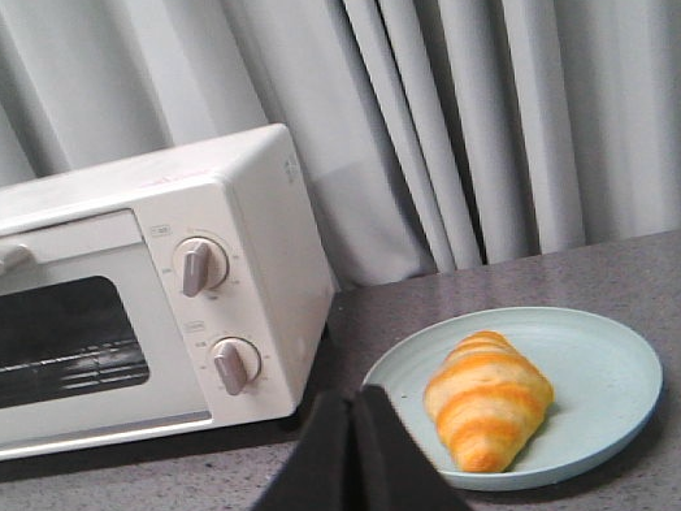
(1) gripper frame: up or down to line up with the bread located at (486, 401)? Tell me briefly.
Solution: It's down in the gripper's frame.
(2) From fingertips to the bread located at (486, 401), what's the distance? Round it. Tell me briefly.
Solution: 0.29 m.
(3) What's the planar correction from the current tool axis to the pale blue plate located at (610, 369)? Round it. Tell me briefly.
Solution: Move 0.18 m to the right and 0.15 m down.
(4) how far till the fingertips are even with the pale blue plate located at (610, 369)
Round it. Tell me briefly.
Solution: Around 0.29 m forward.
